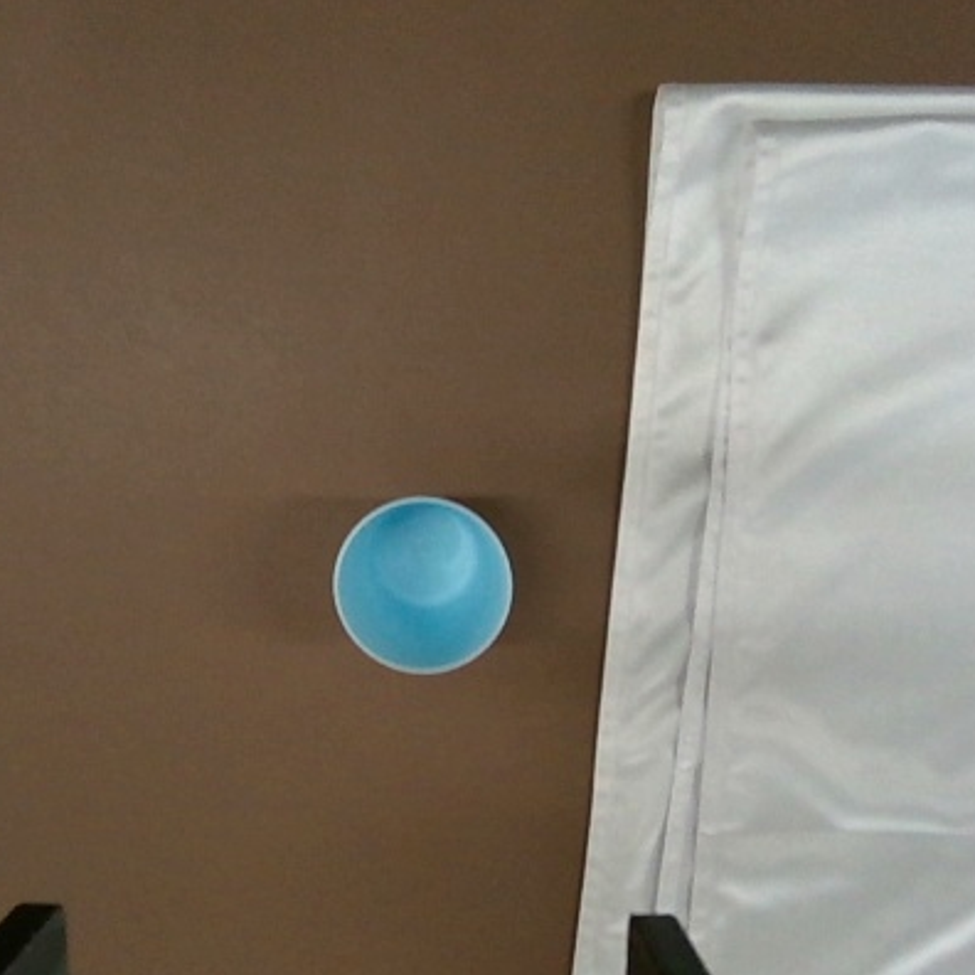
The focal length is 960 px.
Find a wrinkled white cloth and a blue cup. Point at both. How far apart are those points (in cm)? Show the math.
Wrinkled white cloth: at (944, 611), depth: about 48.7 cm
Blue cup: at (422, 582), depth: about 48.4 cm
Offset across the image: about 26.9 cm
Depth offset = 48.7 - 48.4 = 0.3 cm
Total distance = sqrt(offset across the image^2 + depth offset^2) = sqrt(26.9^2 + 0.3^2) = 26.9 cm
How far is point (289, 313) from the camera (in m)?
0.471
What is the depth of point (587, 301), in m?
0.465
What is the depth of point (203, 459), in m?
0.486
